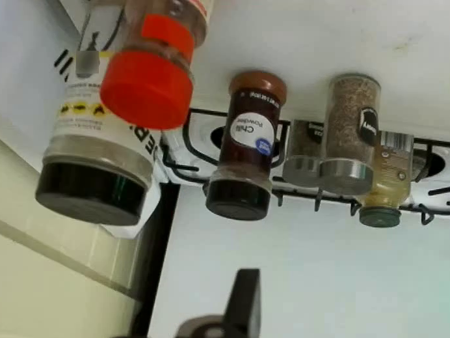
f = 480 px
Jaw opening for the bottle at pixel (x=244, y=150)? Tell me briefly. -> The bottle at pixel (x=244, y=150): about 4.2 centimetres.
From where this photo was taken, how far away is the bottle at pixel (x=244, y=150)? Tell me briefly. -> Approximately 36.5 centimetres.
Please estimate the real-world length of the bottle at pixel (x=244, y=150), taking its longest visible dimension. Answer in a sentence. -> My estimate is 12.1 centimetres.
